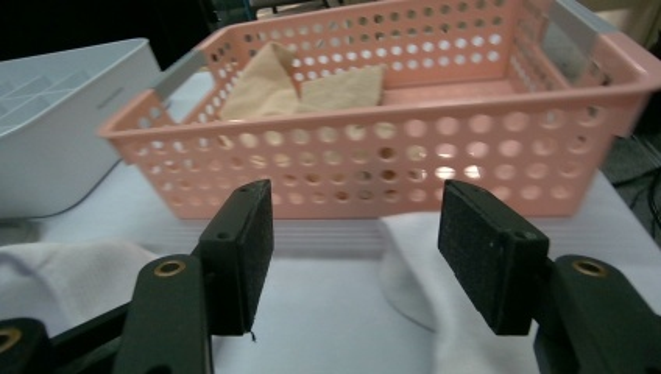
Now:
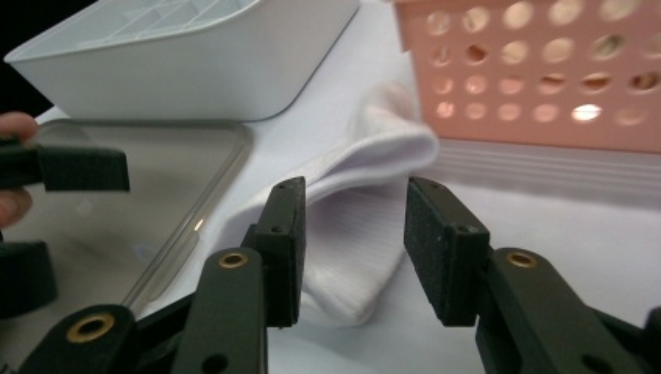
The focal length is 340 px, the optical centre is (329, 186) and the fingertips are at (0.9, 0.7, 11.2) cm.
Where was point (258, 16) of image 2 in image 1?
[33, 132]
